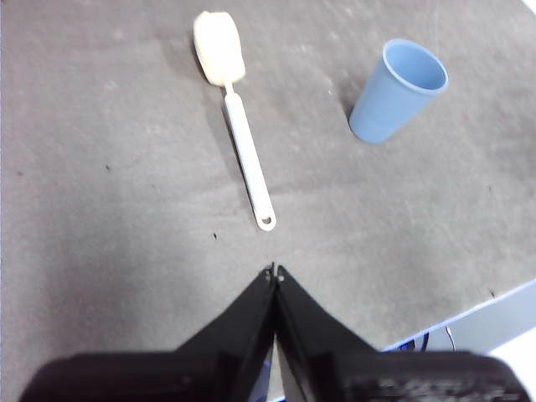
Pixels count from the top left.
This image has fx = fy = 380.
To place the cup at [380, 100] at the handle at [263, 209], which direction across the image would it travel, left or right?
Left.
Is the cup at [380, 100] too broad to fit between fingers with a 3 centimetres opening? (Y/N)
Y.
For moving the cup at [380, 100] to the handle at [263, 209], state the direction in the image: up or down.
Down.
